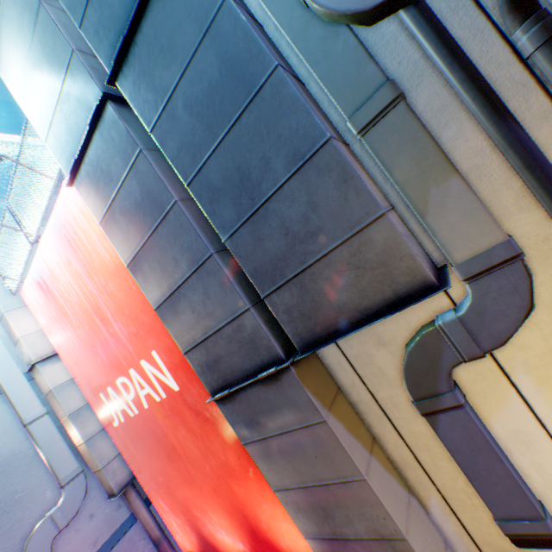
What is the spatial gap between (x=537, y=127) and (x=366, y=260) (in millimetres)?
1105

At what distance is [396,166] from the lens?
1.66 m

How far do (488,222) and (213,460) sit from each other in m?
3.60

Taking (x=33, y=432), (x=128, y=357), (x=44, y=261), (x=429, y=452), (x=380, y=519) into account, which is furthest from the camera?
(x=33, y=432)

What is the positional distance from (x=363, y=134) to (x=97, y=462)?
578 centimetres

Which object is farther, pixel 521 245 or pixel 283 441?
pixel 283 441

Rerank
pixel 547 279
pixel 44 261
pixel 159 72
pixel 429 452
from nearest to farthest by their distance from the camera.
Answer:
pixel 547 279
pixel 159 72
pixel 429 452
pixel 44 261

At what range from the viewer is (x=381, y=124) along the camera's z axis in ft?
5.38

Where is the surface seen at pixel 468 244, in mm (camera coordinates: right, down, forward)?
(1117, -182, 1599)

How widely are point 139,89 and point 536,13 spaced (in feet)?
7.52

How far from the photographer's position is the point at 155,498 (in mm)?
4348

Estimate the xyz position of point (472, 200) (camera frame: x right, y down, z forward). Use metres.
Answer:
(1.09, -0.42, 1.54)

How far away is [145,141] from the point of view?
2.24 m

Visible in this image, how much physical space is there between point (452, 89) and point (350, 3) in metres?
0.67

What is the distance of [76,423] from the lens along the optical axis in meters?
4.46

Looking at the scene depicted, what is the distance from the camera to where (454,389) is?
187cm

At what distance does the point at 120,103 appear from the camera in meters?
2.27

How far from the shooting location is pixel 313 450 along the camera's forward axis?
218 centimetres

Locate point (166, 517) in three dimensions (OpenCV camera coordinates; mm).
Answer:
(-1717, 3808, 4344)

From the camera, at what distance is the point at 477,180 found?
162cm

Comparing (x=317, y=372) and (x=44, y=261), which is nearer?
(x=317, y=372)

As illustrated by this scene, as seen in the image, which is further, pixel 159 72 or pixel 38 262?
pixel 38 262

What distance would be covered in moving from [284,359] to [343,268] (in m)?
0.85
